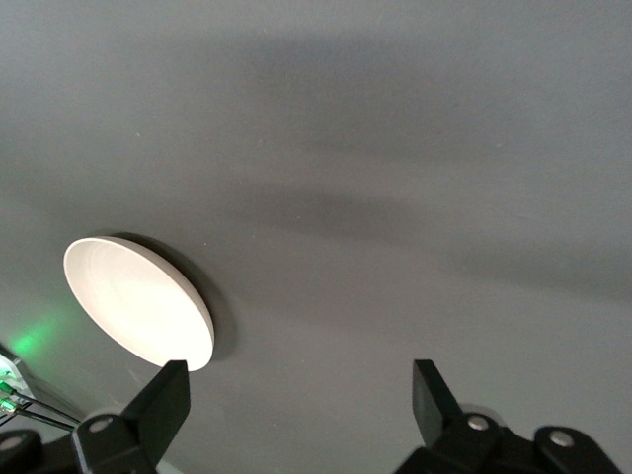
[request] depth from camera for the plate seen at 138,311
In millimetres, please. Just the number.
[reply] 464
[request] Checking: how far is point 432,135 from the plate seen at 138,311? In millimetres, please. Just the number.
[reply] 400
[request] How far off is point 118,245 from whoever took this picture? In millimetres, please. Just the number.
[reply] 369
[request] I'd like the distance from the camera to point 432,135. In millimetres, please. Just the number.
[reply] 232
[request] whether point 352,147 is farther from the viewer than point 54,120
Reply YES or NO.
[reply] NO.
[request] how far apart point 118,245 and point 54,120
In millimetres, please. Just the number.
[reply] 123
